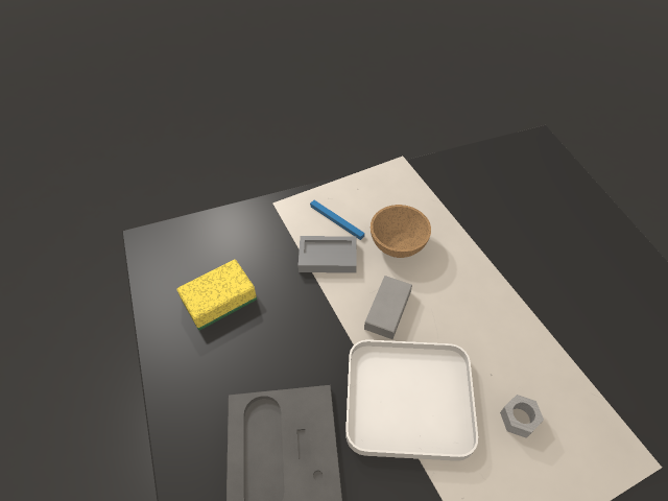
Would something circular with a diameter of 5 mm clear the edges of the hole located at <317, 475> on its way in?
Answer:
Yep
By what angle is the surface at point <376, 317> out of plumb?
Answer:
About 90 degrees
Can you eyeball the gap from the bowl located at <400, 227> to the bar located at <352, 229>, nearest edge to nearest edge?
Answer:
About 17 mm
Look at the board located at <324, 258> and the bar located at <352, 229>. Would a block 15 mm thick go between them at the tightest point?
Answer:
Nope
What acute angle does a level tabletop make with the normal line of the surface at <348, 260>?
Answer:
About 88 degrees
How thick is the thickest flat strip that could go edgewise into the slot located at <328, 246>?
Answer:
About 23 mm
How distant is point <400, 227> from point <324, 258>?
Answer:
About 128 mm
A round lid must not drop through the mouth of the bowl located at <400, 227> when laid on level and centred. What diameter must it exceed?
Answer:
About 78 mm
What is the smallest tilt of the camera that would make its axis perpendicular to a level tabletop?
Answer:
About 37 degrees
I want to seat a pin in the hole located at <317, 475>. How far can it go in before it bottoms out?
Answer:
About 4 mm
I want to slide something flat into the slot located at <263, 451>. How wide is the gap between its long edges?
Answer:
About 43 mm
